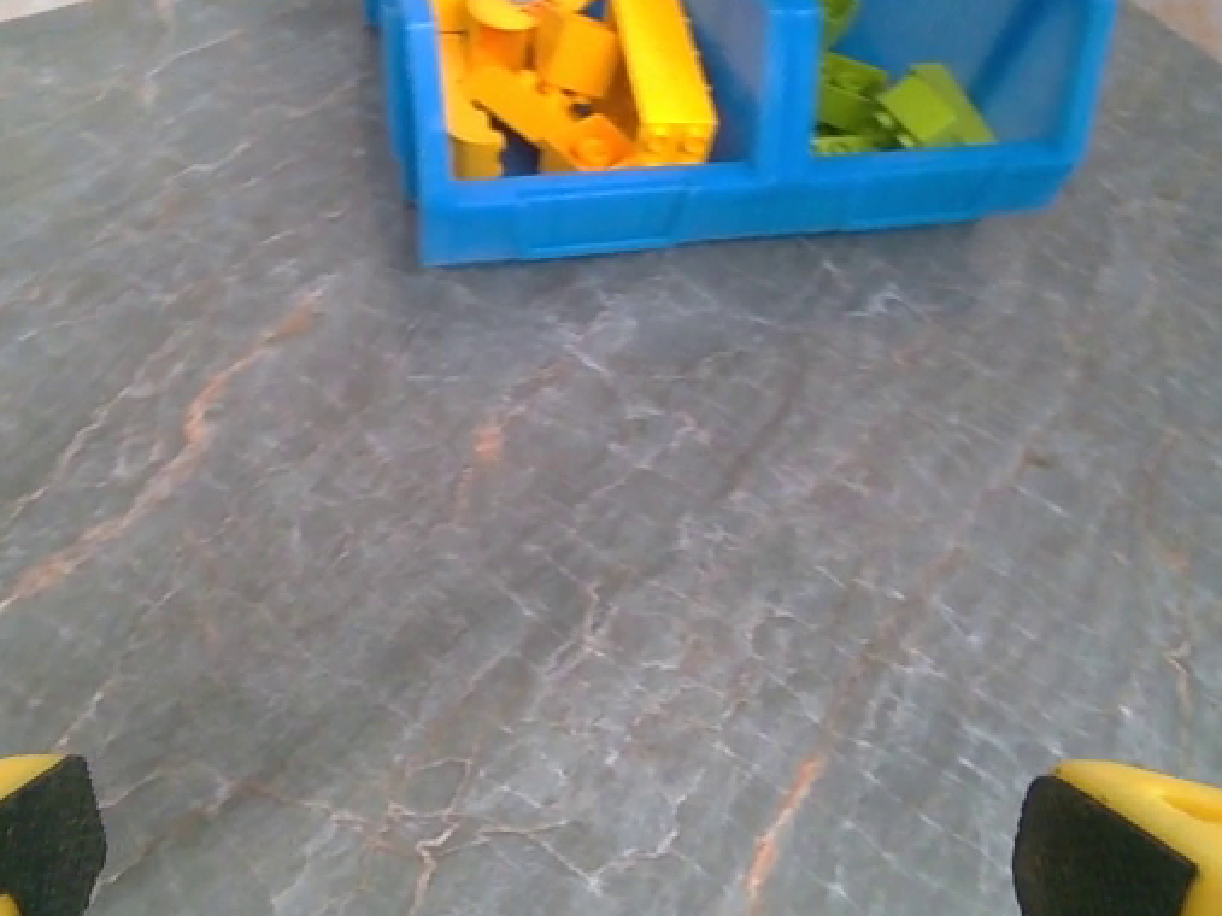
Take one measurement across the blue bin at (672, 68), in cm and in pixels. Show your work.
Physical span ≈ 31.2 cm
Edge pixels: (384, 68), (1102, 68)
Span in the image = 1102 - 384 = 718 px
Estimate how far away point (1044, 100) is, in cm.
43.5
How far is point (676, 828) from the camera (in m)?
0.31
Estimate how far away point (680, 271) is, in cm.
44.1
